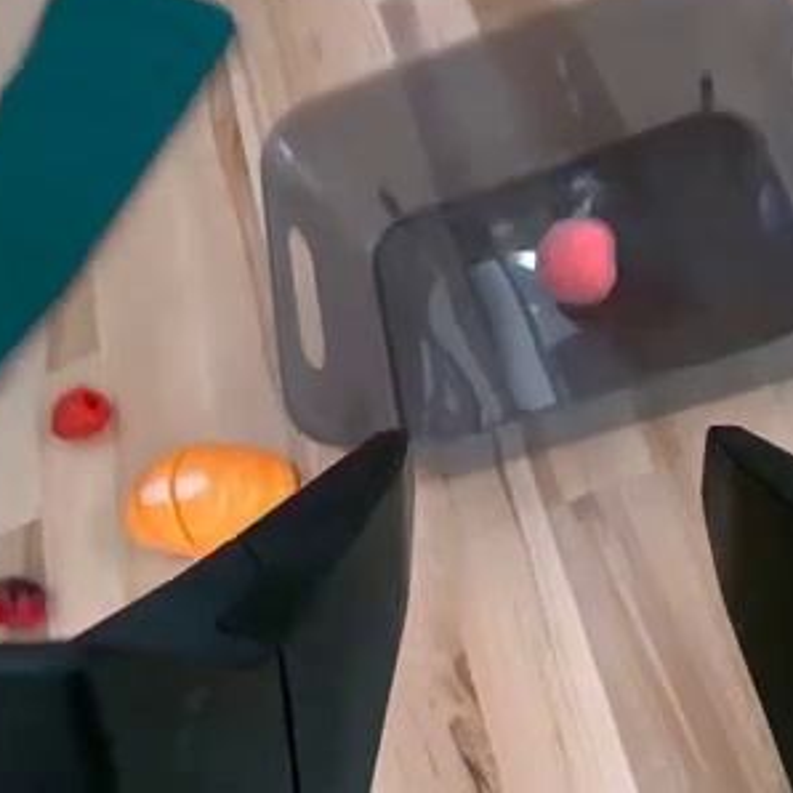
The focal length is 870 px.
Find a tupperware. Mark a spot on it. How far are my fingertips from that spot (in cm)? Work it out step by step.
Where the fingertips would meet: at (572, 463), depth ≈ 10.9 cm
Tupperware: at (549, 235), depth ≈ 34.1 cm
Ahead = object depth - fingertip depth = 34.1 - 10.9 = 23.2 cm
Right of the fingertips ≈ 1.4 cm
Down from the fingertips ≈ -5.1 cm
Distance = √(ahead² + right² + down²) = √(23.2² + 1.4² + (-5.1)²) = 23.8 cm
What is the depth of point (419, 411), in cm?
35.5
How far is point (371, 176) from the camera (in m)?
0.365
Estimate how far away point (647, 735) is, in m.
0.286
